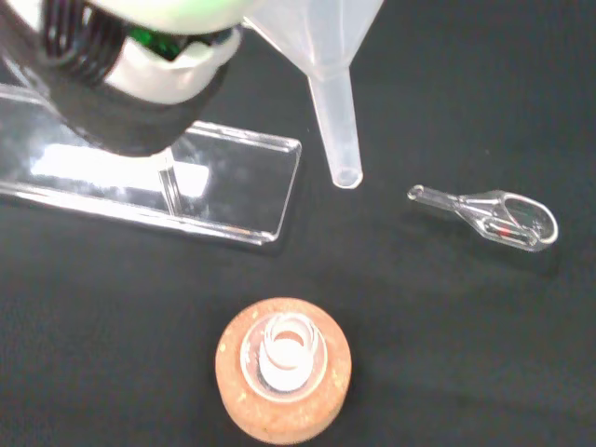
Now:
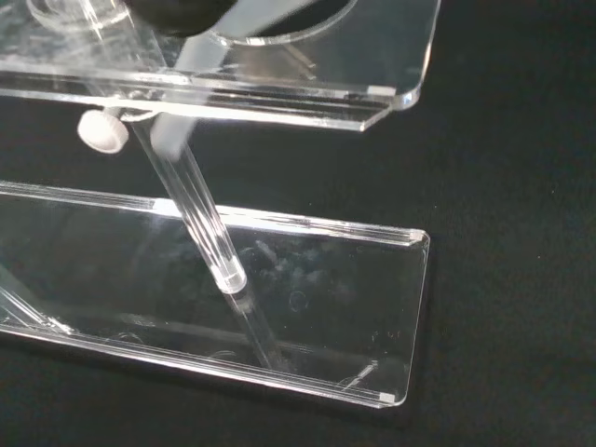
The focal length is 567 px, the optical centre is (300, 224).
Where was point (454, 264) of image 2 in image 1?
[318, 163]
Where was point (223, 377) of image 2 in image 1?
[152, 224]
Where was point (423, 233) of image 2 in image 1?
[297, 142]
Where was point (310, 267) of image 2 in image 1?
[219, 158]
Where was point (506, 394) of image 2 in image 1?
[340, 238]
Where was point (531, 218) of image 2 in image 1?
[370, 139]
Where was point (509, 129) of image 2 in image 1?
[364, 82]
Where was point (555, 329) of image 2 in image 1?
[375, 204]
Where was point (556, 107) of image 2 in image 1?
[396, 70]
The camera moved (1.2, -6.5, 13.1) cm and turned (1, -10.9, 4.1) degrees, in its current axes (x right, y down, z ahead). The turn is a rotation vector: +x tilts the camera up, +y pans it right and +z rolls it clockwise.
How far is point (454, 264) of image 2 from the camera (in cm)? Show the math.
Match in image 1: (318, 163)
Lens distortion: small
Without the rotation = (318, 163) rotated by (-1, 10.9, -4.1) degrees = (424, 167)
Shift in y = 167 − 264 = -97 px
Pixels from centre = 167 − 224 = -57 px
Depth = (focal length × move down − pixels from centre × move ahead) / shift = (567 × (-6.5) − (-57) × 13.1) / (-97) = (-3685.5 − (-746.7)) / (-97) = -2938.8 / (-97) = 30.3 cm
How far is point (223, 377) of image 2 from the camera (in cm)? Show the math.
Match in image 1: (152, 224)
Lens distortion: small
Without the rotation = (152, 224) rotated by (-1, 10.9, -4.1) degrees = (264, 240)
Shift in y = 240 − 377 = -137 px
Pixels from centre = 240 − 224 = 16 px
Depth = (focal length × move down − pixels from centre × move ahead) / shift = (567 × (-6.5) − 16 × 13.1) / (-137) = (-3685.5 − 209.6) / (-137) = -3895.1 / (-137) = 28.4 cm
